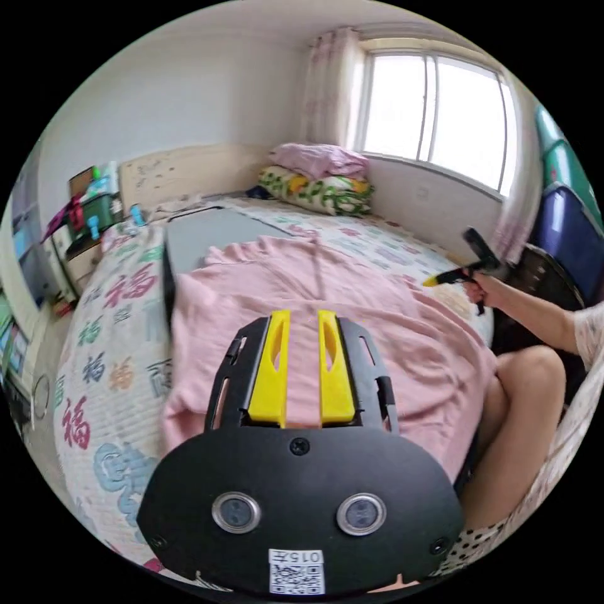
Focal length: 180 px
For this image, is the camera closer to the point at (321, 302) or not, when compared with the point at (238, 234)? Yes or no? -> Yes.
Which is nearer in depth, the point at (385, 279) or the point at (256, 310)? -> The point at (256, 310).
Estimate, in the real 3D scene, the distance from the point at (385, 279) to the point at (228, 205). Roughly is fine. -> 142 cm.
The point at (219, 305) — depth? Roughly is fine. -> 37 cm.
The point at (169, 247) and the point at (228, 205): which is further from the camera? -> The point at (228, 205).
